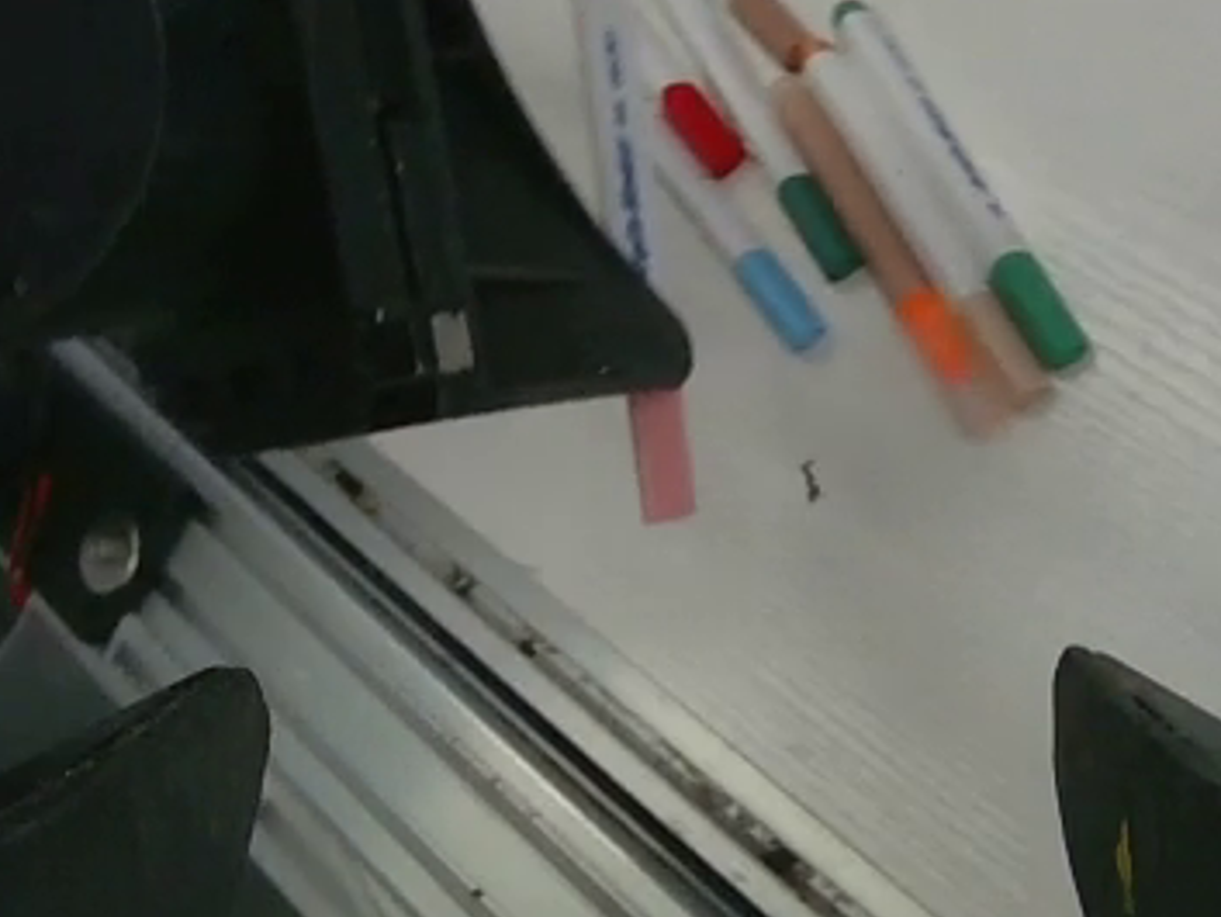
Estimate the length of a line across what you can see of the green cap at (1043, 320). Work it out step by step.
Real size ≈ 3.2 cm
Endpoints: (1004, 256), (1071, 364)
Size in pixels = √((1071 − 1004)² + (364 − 256)²) = 127 px
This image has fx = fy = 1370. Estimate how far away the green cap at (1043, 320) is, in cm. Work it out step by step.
Depth = focal length × real size ÷ size in pixels = 1370 × 3.2 ÷ 127 = 34.5 cm
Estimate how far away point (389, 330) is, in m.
0.207
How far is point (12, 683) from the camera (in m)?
0.502
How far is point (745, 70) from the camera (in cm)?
39.2
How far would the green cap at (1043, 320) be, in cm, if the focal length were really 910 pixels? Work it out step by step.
Depth = focal length × real size ÷ size in pixels = 910 × 3.2 ÷ 127 = 22.9 cm
